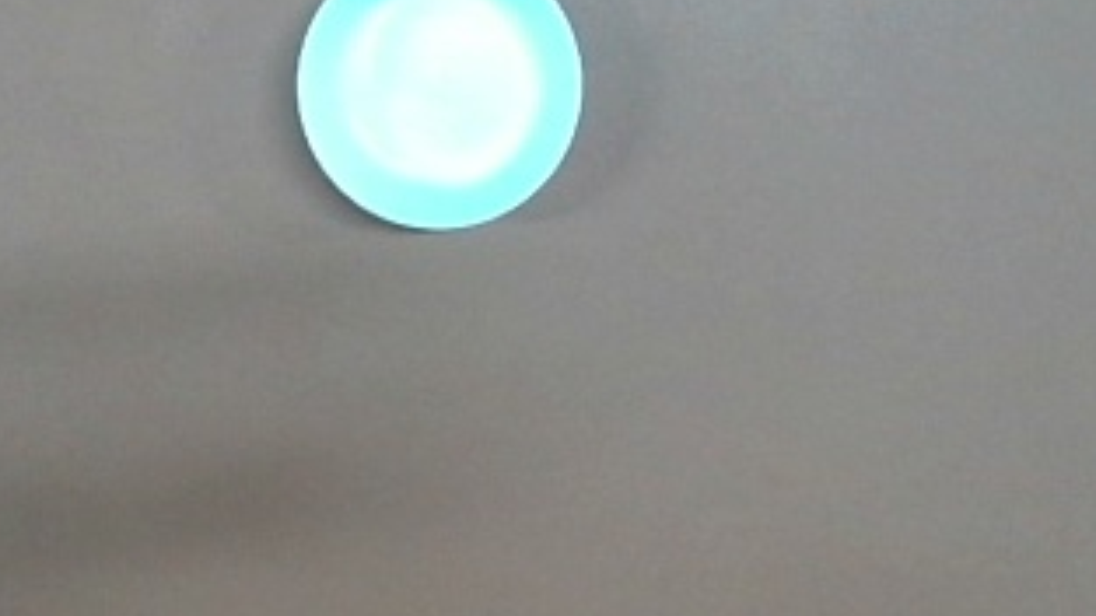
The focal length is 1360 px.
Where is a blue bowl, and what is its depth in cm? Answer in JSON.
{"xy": [439, 85], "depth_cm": 60.7}
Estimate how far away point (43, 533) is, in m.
0.67
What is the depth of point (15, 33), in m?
0.61
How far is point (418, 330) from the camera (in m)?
0.64
